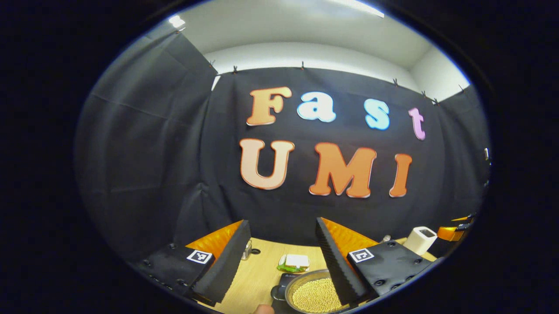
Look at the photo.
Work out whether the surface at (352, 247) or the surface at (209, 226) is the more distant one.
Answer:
the surface at (209, 226)
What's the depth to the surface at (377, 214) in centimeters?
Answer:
58.7 centimeters
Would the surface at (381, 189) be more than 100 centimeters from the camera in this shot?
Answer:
no
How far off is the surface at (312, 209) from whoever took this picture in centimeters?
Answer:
69.7 centimeters
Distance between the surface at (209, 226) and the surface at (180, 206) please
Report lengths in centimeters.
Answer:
29.2 centimeters
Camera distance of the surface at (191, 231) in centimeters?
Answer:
63.6 centimeters
